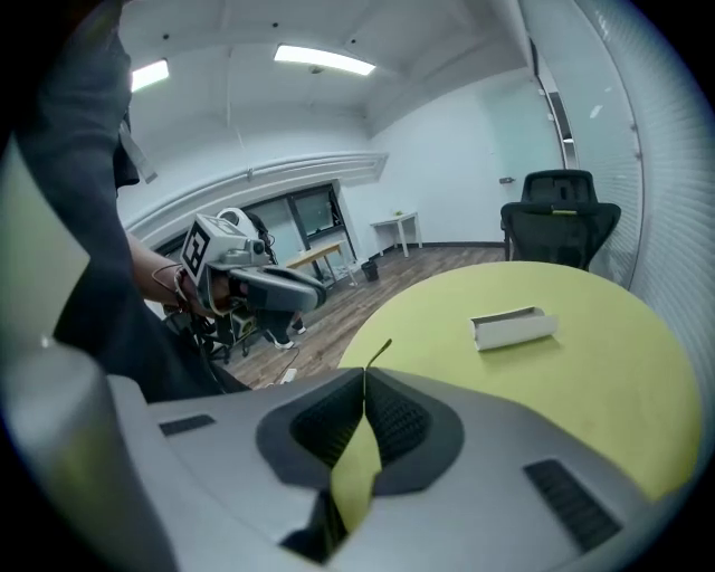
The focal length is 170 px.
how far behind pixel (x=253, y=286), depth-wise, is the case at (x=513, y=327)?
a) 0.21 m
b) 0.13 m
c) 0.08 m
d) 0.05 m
c)
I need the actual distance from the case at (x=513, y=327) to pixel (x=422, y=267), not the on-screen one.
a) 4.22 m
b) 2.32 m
b)
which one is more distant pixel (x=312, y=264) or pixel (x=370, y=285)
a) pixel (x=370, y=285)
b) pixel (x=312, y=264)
b)
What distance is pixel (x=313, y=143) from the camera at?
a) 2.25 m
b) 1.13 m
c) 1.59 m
a)
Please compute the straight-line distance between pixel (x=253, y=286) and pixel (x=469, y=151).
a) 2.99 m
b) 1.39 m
a)
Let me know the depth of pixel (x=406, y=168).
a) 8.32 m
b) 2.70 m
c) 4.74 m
b)
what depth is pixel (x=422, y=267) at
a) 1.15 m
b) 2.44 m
b)
